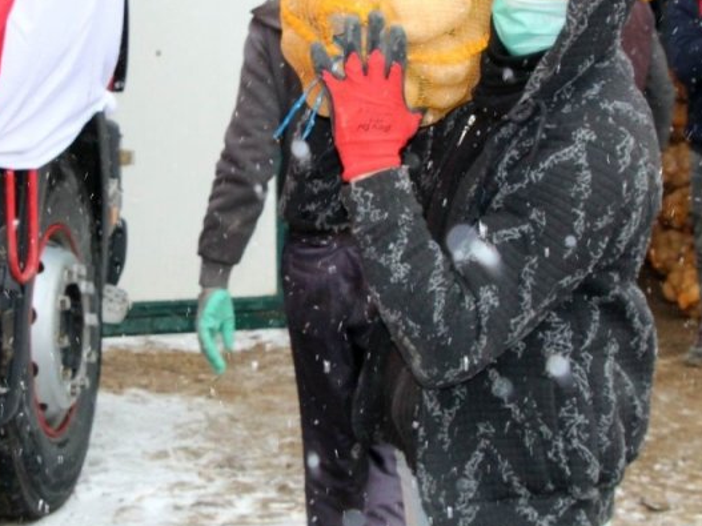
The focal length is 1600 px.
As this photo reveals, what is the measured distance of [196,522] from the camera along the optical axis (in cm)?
525

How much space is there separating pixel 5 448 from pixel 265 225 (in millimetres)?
3136

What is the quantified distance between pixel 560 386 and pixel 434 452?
0.25m

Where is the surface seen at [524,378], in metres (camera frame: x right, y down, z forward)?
(0.28, 0.19, 2.65)

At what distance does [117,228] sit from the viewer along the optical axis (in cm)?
575

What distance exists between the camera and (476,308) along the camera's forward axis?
251cm

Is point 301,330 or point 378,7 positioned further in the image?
point 301,330

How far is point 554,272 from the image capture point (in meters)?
2.51

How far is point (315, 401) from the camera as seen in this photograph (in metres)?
4.08

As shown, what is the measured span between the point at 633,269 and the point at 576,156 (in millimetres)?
278

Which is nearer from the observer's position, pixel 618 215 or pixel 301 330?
pixel 618 215

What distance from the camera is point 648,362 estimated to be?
9.07ft

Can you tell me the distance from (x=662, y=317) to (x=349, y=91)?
653 centimetres

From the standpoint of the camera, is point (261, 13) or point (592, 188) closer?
point (592, 188)

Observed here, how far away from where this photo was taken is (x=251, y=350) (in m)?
7.62

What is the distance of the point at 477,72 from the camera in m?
2.71

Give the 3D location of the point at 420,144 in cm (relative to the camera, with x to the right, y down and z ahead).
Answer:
(13, -22, 302)

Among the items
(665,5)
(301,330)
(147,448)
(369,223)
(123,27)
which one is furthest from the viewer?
(665,5)

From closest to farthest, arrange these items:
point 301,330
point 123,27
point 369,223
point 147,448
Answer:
point 369,223
point 301,330
point 123,27
point 147,448

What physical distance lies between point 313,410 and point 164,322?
3718 millimetres

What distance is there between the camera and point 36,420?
15.9ft

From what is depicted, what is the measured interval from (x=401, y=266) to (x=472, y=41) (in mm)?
422

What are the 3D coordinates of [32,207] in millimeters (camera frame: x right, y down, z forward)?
(-843, -148, 4203)
